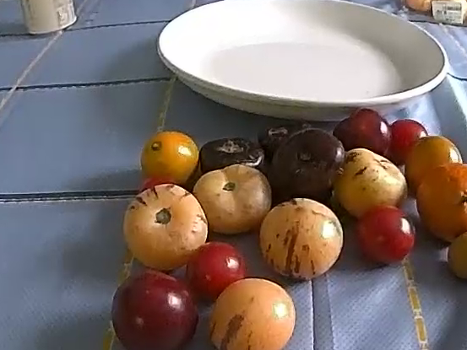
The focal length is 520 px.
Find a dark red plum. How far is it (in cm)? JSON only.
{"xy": [154, 315], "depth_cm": 23.3}
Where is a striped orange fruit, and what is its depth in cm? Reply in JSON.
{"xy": [251, 321], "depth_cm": 23.0}
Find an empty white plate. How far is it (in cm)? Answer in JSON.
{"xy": [301, 57], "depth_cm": 47.3}
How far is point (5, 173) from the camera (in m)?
0.375
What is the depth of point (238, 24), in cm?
51.6
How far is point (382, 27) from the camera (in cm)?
48.9
